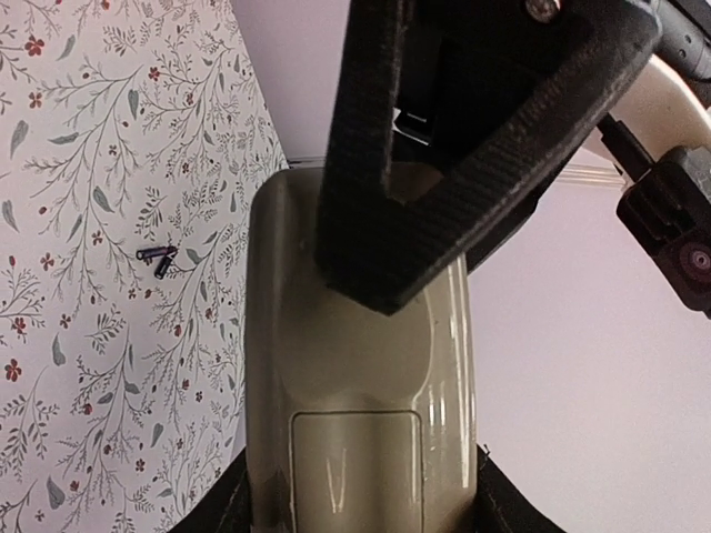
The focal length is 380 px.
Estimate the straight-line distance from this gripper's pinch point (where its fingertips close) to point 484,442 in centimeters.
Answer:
53.4

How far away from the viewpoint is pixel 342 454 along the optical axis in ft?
0.216

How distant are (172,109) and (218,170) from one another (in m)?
0.133

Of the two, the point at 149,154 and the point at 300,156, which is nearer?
the point at 149,154

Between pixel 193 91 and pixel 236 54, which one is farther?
pixel 236 54

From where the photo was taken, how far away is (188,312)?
45.2 cm

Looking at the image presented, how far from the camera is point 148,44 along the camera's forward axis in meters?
0.325

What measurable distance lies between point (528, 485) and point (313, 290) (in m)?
0.599

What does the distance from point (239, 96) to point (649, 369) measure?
0.859 metres

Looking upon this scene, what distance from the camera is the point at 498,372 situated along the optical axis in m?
0.587

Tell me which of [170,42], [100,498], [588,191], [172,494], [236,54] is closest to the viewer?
[100,498]

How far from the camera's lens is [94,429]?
0.917 ft

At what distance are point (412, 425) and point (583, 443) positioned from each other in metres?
0.619

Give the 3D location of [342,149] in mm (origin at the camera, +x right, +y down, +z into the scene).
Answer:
(-2, -17, 56)

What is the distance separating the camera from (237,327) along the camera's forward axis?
585 millimetres

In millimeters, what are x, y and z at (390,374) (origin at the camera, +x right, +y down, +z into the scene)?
(6, 21, 71)

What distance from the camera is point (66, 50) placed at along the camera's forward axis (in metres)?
0.222

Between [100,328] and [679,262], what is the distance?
0.414m

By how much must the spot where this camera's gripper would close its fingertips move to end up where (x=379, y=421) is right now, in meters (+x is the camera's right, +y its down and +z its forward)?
(0.003, -0.022, -0.025)

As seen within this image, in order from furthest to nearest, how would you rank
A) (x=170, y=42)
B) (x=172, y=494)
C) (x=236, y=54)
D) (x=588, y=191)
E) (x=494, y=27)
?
1. (x=588, y=191)
2. (x=236, y=54)
3. (x=172, y=494)
4. (x=170, y=42)
5. (x=494, y=27)

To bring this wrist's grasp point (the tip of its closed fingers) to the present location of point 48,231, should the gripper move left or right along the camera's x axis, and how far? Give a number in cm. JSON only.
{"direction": "left", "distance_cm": 25.4}

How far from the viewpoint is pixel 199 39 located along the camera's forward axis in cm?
41.5

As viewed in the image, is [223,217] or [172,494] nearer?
[172,494]

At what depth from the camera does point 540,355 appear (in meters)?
0.588

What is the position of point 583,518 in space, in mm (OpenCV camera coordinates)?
(360, 404, 433)

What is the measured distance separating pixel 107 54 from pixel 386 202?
379 millimetres

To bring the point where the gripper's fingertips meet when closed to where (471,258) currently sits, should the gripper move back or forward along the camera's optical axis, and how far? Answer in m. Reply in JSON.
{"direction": "forward", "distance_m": 0.027}
